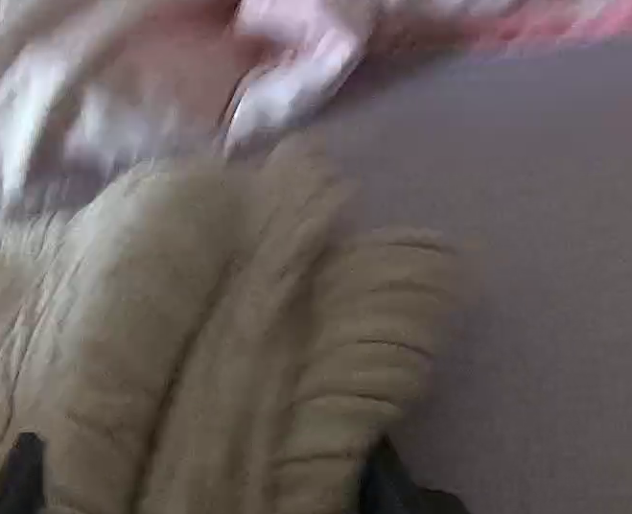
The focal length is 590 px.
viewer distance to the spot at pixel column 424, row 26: 0.202 metres.
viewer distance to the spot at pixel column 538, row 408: 0.128 metres.
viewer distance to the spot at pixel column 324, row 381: 0.112 metres.
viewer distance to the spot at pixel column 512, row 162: 0.172 metres.
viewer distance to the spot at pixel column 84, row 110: 0.227 metres.
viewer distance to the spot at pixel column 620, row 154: 0.157 metres.
